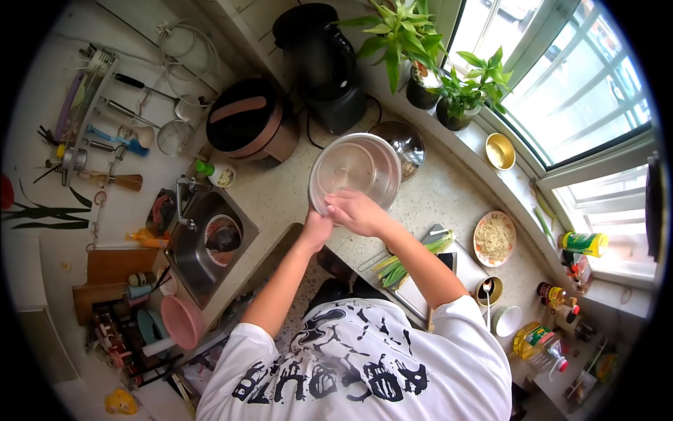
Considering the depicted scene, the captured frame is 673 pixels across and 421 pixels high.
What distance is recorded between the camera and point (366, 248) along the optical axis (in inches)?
28.72

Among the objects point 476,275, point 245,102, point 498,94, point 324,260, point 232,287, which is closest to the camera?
point 498,94

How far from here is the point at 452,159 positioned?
657 mm

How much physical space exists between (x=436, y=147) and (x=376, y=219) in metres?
0.440

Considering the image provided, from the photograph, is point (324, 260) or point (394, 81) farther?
point (324, 260)

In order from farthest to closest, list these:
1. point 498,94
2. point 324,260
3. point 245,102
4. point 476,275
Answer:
point 324,260 > point 476,275 > point 245,102 > point 498,94

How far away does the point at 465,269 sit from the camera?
25.40 inches

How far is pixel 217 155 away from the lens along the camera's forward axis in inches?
35.09

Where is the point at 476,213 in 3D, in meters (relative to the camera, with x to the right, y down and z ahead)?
(0.536, 0.029, 0.668)

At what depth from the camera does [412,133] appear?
2.257ft

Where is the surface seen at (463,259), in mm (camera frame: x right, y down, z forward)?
(474, 193, 652)

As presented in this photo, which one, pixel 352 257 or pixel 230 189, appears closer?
pixel 352 257

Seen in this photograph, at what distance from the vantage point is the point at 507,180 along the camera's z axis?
524 millimetres

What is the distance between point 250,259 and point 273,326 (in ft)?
1.531

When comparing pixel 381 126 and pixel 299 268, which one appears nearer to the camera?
pixel 299 268

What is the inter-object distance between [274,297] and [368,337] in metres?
0.204

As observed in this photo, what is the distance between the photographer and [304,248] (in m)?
0.451

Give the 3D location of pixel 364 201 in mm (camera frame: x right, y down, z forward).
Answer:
(72, -9, 452)

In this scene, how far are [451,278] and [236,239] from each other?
0.918 meters

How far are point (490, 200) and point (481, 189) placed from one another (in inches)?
2.53

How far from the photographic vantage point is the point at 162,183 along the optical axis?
74.5 cm

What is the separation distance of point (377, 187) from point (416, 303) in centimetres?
46.9

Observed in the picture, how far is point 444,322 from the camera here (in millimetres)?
323
